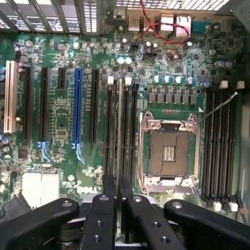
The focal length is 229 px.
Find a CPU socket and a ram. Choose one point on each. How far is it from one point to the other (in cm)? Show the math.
CPU socket: pixel (170, 151), depth ~ 28.4 cm
Ram: pixel (119, 125), depth ~ 28.0 cm
Gap across the image ~ 7.3 cm
Depth gap = 28.4 - 28.0 = 0.4 cm
Total distance = sqrt(gap across the image**2 + depth gap**2) = sqrt(7.3**2 + 0.4**2) = 7.3 cm
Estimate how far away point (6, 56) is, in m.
0.28
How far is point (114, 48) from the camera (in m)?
0.28
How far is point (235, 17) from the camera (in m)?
0.26
